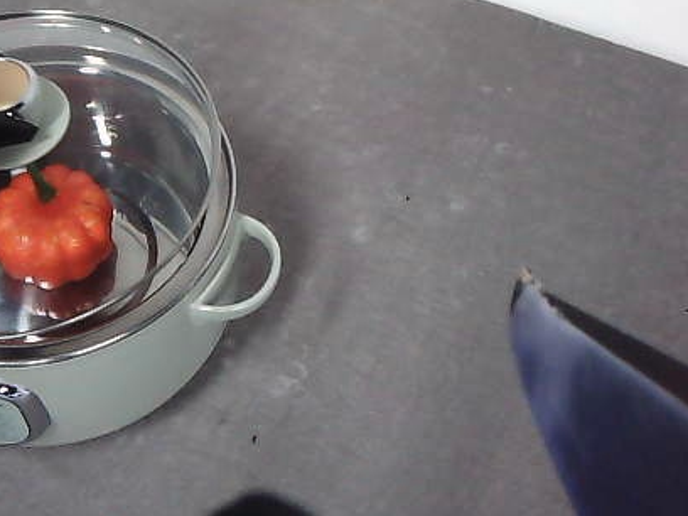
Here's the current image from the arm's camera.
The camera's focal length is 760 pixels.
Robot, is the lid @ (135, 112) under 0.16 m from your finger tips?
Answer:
no
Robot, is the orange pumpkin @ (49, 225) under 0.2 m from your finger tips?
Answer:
no
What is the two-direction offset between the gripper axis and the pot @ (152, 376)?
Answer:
0.055 m to the left, 0.213 m down
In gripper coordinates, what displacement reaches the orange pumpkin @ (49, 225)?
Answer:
0.123 m to the left, 0.142 m down, 0.311 m forward
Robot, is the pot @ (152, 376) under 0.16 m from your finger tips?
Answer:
no
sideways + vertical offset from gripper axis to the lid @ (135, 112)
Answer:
0.075 m to the left, 0.089 m down
